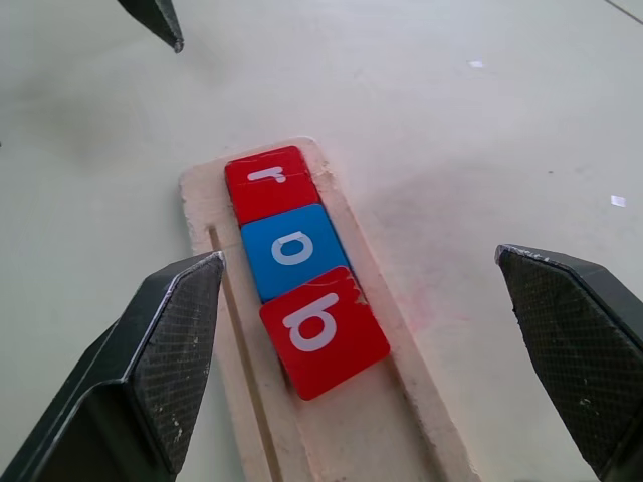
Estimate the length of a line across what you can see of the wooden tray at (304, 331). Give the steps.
Physical span ≈ 6.1 cm
Endpoints: (217, 355), (396, 307)
Apparent span = sqrt((396 - 217)^2 + (355 - 307)^2) = 185 px
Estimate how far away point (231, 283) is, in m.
0.139
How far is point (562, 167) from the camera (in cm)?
16.4
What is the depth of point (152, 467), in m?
0.063
